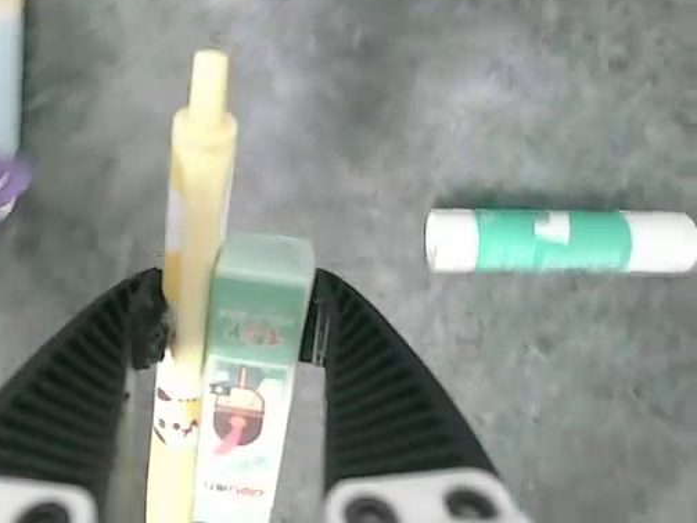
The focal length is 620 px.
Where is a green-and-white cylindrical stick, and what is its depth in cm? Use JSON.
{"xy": [559, 242], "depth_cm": 19.7}
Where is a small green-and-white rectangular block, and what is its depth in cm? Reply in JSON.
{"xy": [254, 330], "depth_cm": 12.5}
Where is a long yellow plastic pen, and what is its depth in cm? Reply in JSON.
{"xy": [201, 164], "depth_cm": 11.4}
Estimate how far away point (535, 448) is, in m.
0.243
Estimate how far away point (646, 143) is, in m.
0.203
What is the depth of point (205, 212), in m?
0.118
